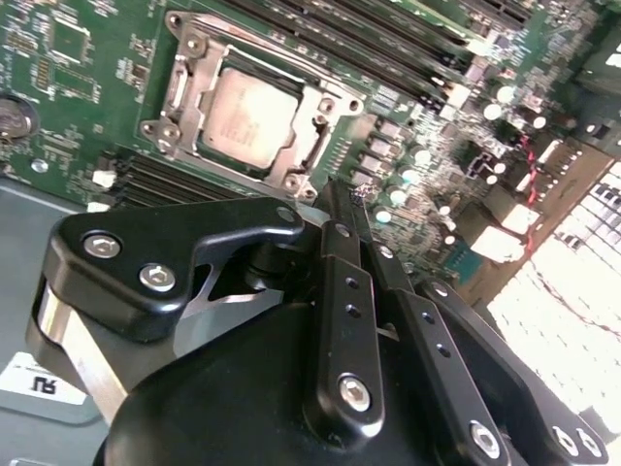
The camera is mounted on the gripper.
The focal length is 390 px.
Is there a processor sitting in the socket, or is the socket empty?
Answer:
The socket is filled, with a silver metal-topped processor sitting inside its frame.
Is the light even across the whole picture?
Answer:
No, the right side is very bright and washed out, while the rest is more evenly lit.
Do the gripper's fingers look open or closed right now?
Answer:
The black fingers look closed, with their tips brought together.
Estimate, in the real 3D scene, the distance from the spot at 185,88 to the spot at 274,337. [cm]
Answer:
15
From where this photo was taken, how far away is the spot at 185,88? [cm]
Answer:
19
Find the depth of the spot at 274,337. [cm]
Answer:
8
